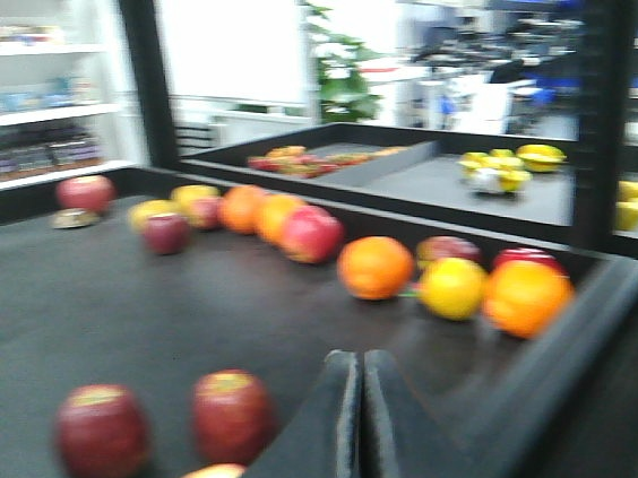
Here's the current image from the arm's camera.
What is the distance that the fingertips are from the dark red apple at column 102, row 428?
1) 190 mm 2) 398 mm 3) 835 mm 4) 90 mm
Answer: 2
